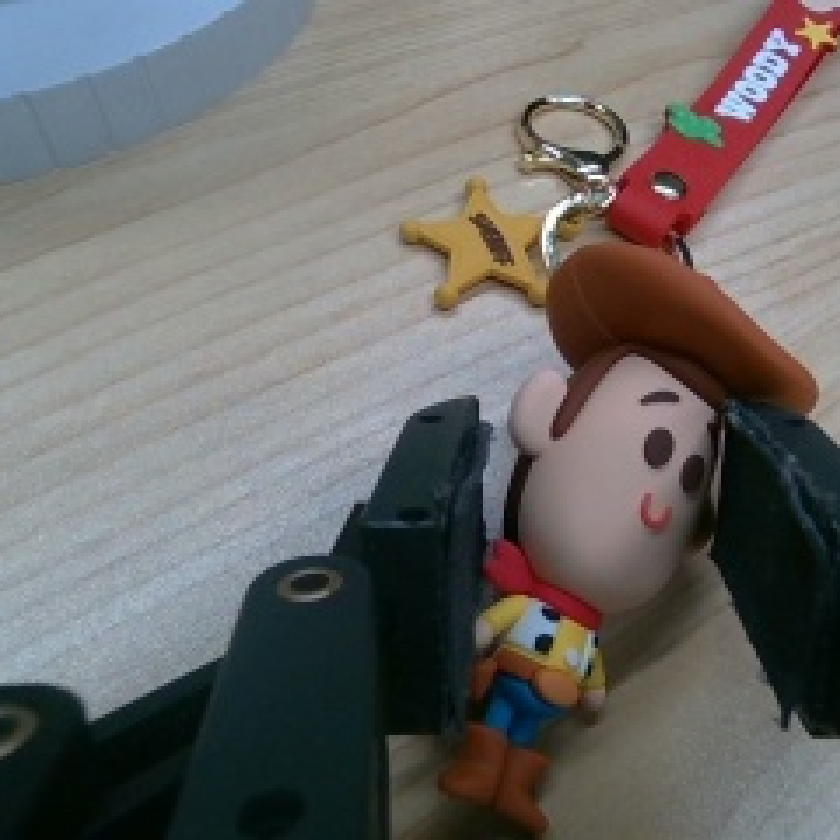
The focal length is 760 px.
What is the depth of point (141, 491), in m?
0.11
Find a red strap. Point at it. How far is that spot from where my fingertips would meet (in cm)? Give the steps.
Where the fingertips would meet: at (593, 471), depth ≈ 11.4 cm
Red strap: at (712, 134), depth ≈ 15.9 cm
Forward = object depth - fingertip depth = 15.9 - 11.4 = 4.5 cm
Right of the fingertips ≈ 2.9 cm
Down from the fingertips ≈ -6.7 cm
Distance = √(forward² + right² + down²) = √(4.5² + 2.9² + (-6.7)²) = 8.6 cm
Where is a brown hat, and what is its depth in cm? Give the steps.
Location: (628, 299)
Edge pixels: (552, 295), (771, 339)
Apparent size = √((771 - 552)² + (339 - 295)²) = 223 px
True size ≈ 2.7 cm
Distance from the camera = focal length × true size / apparent size = 760 × 2.7 / 223 = 9.2 cm
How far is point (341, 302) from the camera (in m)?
0.13
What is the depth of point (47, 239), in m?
0.13
